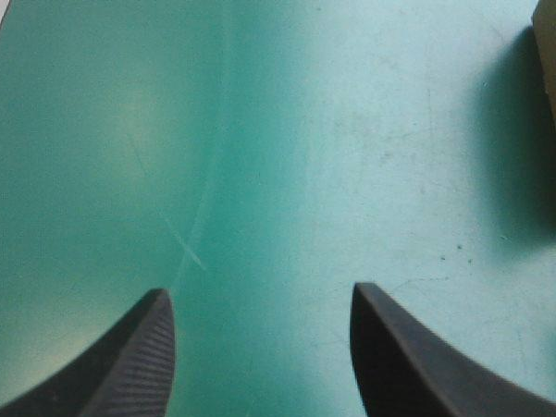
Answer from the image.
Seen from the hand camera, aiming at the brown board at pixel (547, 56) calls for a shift up.
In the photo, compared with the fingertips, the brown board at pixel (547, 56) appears higher.
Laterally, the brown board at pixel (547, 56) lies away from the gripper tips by 210 mm to the right.
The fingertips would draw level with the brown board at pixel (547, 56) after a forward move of 245 mm.
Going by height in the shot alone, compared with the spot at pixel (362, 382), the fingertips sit higher.
